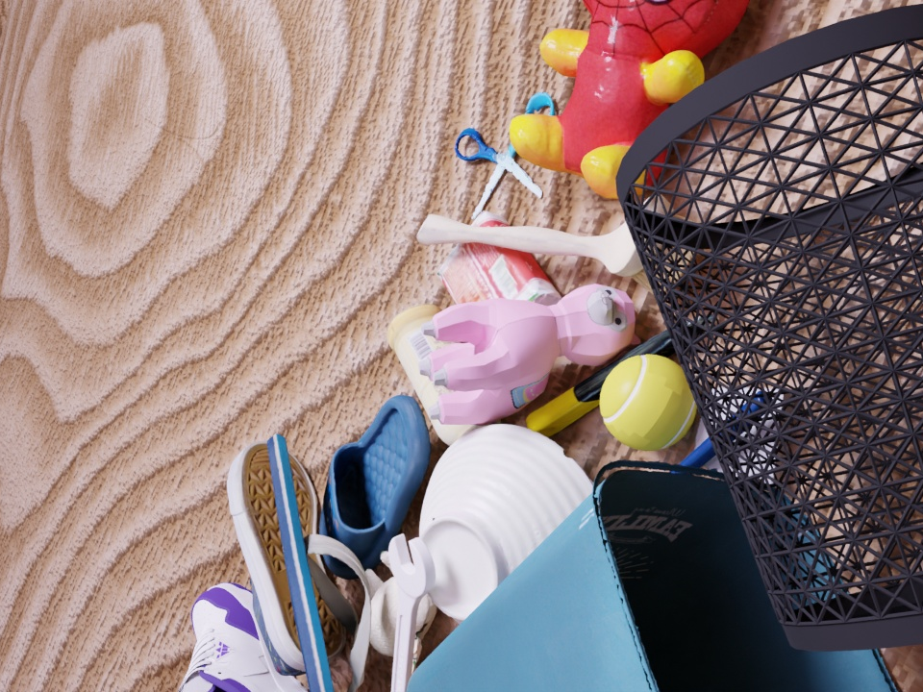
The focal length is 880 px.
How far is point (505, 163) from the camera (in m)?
0.78
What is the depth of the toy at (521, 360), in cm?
65.3
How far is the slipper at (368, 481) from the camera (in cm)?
77.3
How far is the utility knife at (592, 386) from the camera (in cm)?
64.3
